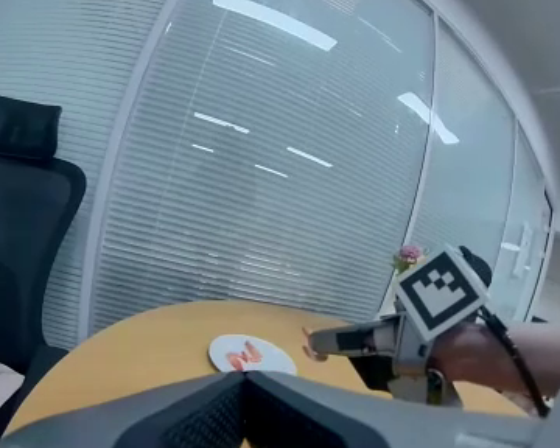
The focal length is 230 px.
> quick q: the spot at pixel column 105, row 95 farther from cam than the spot at pixel column 333, row 431?
Yes.
> Find the distance between the spot at pixel column 184, row 178 and the camera. I need it in centimeters.
63.0cm.
> Is the gap between the camera and the spot at pixel column 246, row 304 smaller than 170cm?
Yes.
> hey which is further back, the spot at pixel column 147, row 287 or the spot at pixel column 58, row 117
The spot at pixel column 147, row 287.
> Is the spot at pixel column 187, row 173 less than 40cm out from the lens?
No.
